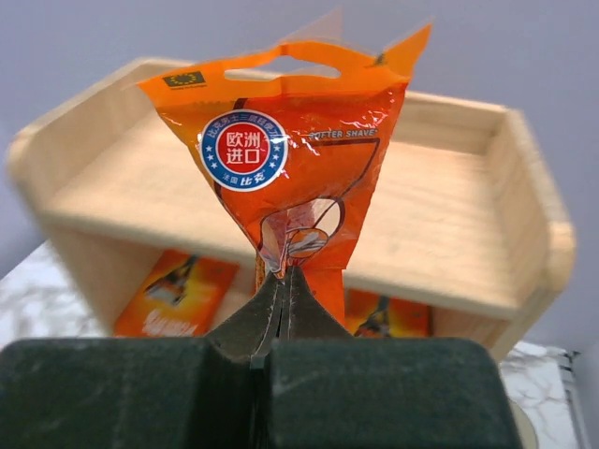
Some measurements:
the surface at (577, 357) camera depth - 69.9 cm.
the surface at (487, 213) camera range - 31.4 cm.
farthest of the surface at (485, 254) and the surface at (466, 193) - The surface at (466, 193).
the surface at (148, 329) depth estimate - 43.0 cm.
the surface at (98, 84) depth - 34.7 cm.
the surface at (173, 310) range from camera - 45.1 cm.
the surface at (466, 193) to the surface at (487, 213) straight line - 2.9 cm.
